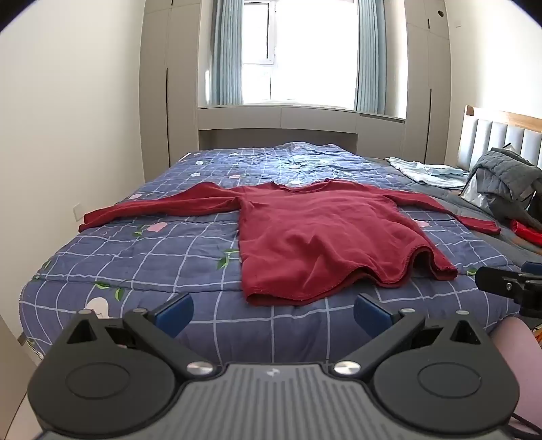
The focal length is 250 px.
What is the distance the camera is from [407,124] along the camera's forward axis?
194.4cm

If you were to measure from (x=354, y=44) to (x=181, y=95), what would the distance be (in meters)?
1.922

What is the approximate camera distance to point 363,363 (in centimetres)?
6.1

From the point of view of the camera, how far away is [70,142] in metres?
1.038

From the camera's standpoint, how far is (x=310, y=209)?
570 millimetres

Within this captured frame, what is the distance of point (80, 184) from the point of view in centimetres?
118.8

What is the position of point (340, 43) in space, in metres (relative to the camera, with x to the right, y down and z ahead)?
(0.727, -2.087, 2.076)

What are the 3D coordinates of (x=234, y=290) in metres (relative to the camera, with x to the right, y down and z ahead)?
(-0.051, 0.073, 0.319)

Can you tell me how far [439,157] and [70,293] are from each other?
9.274ft

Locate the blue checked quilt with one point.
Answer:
(152,250)

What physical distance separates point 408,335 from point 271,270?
0.891 feet

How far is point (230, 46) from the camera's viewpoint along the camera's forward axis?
1956 mm

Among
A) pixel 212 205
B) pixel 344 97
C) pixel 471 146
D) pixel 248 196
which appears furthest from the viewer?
pixel 344 97

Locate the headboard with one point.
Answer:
(501,135)

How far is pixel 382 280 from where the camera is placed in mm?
302

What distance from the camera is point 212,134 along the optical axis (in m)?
2.176

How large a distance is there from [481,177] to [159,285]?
1.128 m

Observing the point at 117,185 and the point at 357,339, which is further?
the point at 117,185

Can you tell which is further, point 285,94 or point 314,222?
point 285,94
